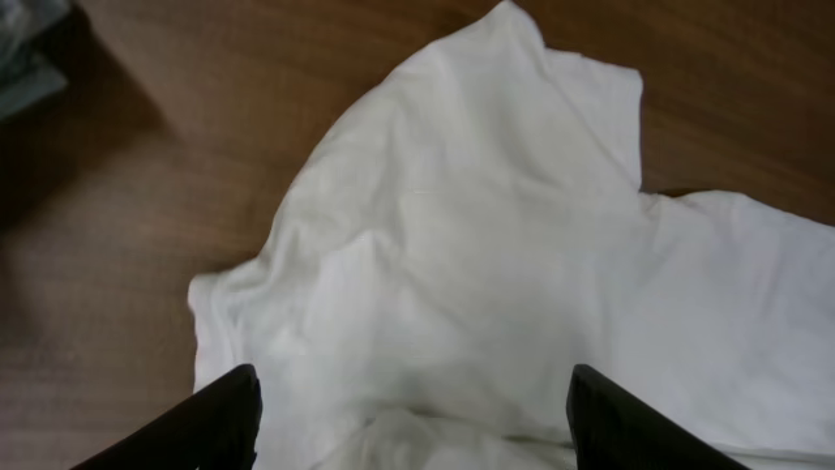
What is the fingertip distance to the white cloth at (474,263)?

About 0.15 m straight-line.

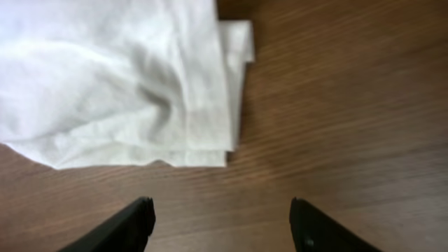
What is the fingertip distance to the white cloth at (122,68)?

About 0.11 m straight-line.

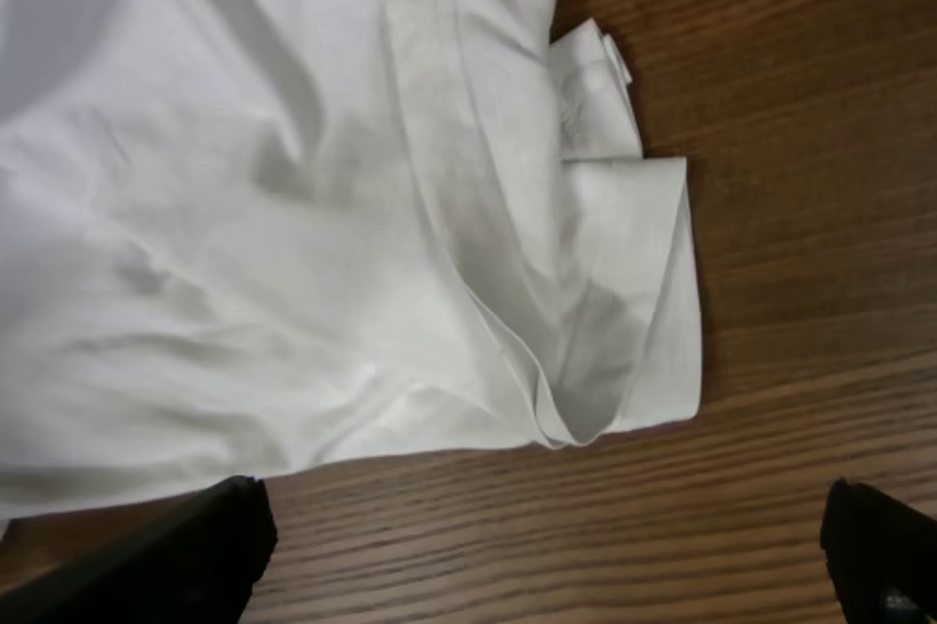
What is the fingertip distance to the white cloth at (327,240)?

About 0.17 m straight-line.

